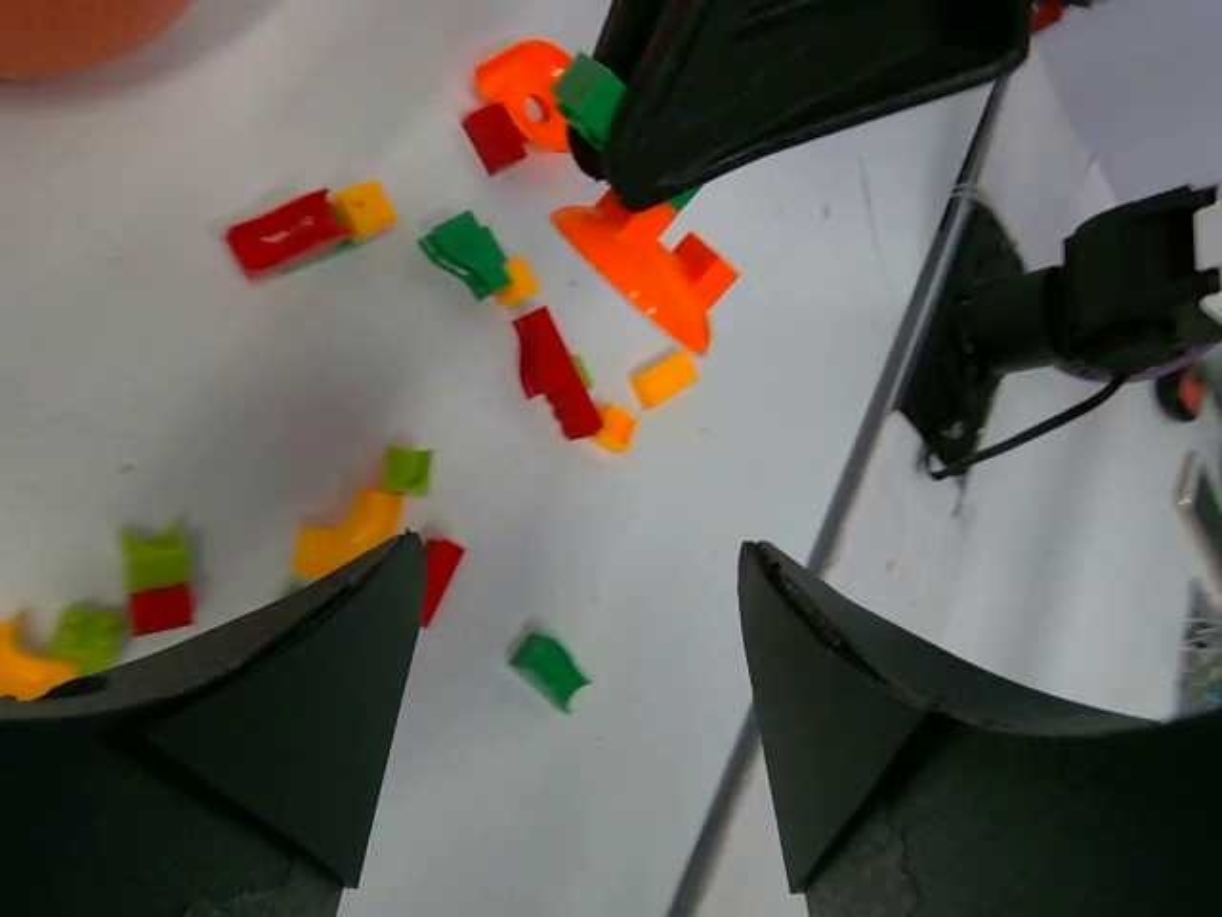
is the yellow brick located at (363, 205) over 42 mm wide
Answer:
nope
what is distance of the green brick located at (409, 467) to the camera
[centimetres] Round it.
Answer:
26 cm
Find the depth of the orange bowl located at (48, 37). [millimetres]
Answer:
192 mm
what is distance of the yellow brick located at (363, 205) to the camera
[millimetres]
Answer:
255 mm
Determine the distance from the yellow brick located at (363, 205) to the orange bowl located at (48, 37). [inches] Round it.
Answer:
4 in
